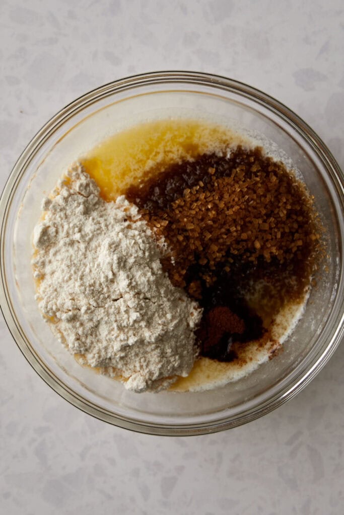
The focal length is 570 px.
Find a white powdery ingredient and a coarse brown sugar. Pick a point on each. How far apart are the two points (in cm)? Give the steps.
White powdery ingredient: at (111, 286), depth ~ 32.7 cm
Coarse brown sugar: at (232, 227), depth ~ 33.3 cm
Gap across the image ~ 7.9 cm
Depth gap = 33.3 - 32.7 = 0.6 cm
Total distance = sqrt(gap across the image**2 + depth gap**2) = sqrt(7.9**2 + 0.6**2) = 7.9 cm
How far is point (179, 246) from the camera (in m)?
0.34
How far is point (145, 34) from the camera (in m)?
0.37
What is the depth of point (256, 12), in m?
0.37
